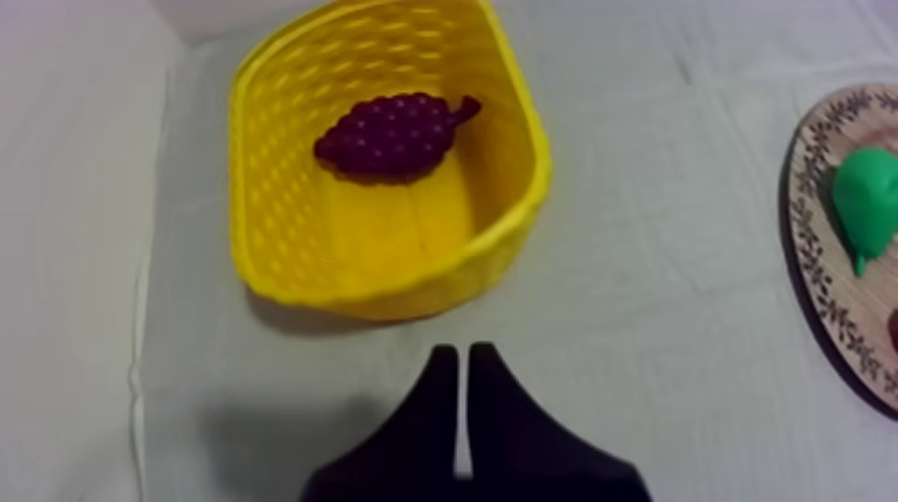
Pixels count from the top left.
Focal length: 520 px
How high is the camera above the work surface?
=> approximately 14.0 inches
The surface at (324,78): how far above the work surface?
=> approximately 2.3 inches
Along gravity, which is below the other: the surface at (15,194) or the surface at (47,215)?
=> the surface at (47,215)
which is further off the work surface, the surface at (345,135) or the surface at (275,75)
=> the surface at (275,75)
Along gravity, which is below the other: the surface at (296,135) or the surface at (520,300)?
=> the surface at (520,300)
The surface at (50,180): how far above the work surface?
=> approximately 5.4 inches
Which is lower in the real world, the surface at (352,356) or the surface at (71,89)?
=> the surface at (352,356)
